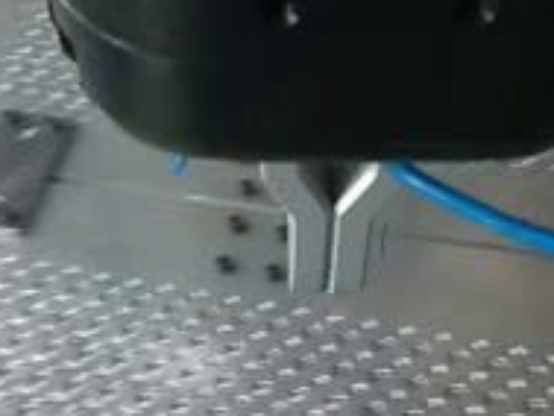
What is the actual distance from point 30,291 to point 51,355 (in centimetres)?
4.8

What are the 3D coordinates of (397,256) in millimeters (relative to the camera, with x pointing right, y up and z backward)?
(71, -29, -525)

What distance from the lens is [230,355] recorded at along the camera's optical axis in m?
0.487

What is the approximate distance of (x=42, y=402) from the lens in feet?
1.553

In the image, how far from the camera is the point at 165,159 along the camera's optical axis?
0.582 m

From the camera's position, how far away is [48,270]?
0.528 m

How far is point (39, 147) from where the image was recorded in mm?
587

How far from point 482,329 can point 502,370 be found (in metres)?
0.027

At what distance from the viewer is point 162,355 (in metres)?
0.488

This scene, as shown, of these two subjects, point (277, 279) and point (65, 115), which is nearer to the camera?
point (277, 279)

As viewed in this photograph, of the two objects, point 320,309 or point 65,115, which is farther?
point 65,115

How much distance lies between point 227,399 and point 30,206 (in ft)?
0.611

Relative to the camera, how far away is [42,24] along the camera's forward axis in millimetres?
670

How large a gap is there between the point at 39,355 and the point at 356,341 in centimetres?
17.6

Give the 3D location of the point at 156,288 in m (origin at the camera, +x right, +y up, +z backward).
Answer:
(-0.070, -0.047, -0.518)

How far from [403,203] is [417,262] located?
46 mm

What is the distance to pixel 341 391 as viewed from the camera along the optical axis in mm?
471

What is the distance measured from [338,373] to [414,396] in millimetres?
43

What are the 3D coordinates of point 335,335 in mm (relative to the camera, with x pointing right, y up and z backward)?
(33, -71, -493)

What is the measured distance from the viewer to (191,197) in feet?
1.838
